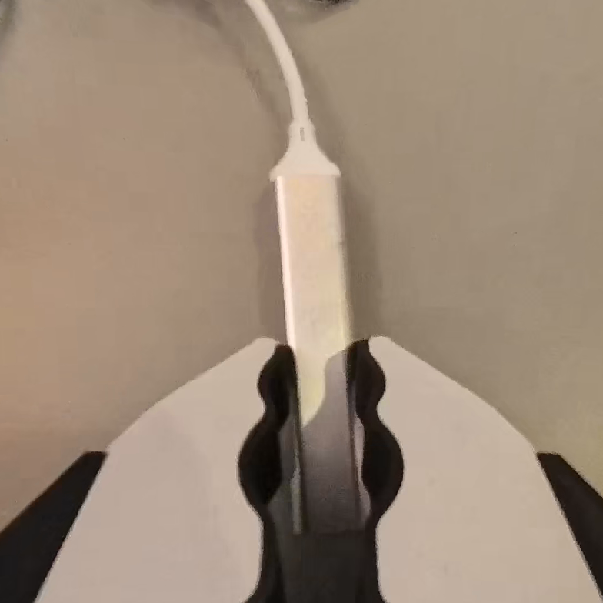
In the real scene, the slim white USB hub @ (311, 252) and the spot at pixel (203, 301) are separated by 0.036 m, point to point.
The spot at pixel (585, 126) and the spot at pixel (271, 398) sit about 0.121 m from each other.
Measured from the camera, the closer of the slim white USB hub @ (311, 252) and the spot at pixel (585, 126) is the slim white USB hub @ (311, 252).
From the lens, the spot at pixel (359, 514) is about 0.131 m away.
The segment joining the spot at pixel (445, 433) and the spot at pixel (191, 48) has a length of 0.142 m.
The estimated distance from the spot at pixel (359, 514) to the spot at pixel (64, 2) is 0.169 m.
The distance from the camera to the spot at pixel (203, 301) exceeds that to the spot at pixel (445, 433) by 0.072 m.
